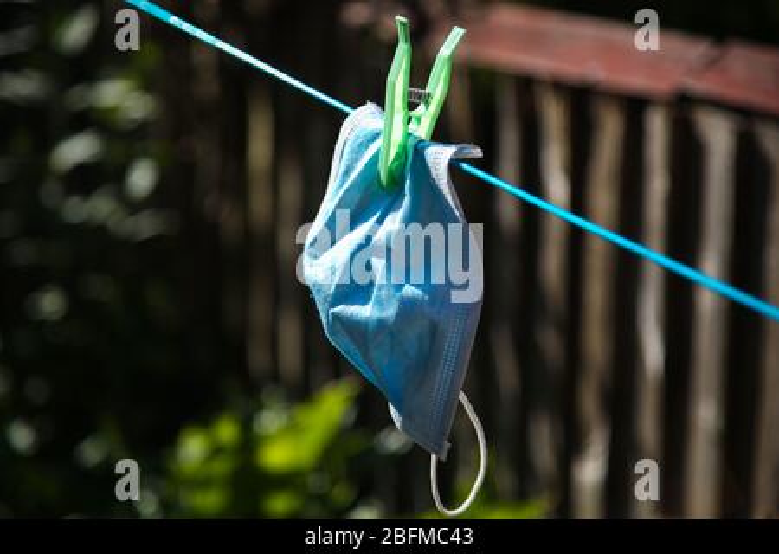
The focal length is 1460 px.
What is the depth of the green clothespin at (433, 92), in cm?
223.9
